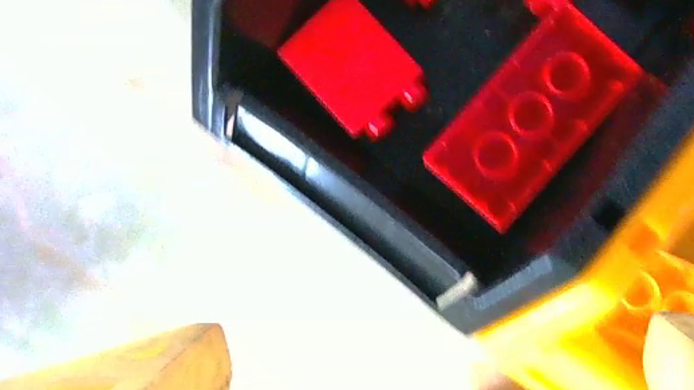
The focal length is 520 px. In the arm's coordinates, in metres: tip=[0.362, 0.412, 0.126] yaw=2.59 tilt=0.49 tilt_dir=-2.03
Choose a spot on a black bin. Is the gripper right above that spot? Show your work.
Black bin: pixel (330, 205)
Spot straight below the gripper: (446, 270)
Offset right in the picture ≈ -0.038 m
Offset up in the picture ≈ 0.020 m
Picture right, in the arm's axes = (cos(yaw), sin(yaw)) = (cos(2.59), sin(2.59)) = (-0.852, 0.524)
Picture up, in the arm's axes = (-sin(yaw), cos(yaw)) = (-0.524, -0.852)
Move = offset right · picture right + offset up · picture up = -0.038 · (-0.852, 0.524) + 0.020 · (-0.524, -0.852) = (0.022, -0.037) m
Goal = tip + move = (0.362, 0.412) + (0.022, -0.037) = (0.384, 0.375) m
Length of the move = √(0.022² + (-0.037)²) = 0.043 m
Lined up (within 0.02 m)? 0.043 ≥ 0.02, so no
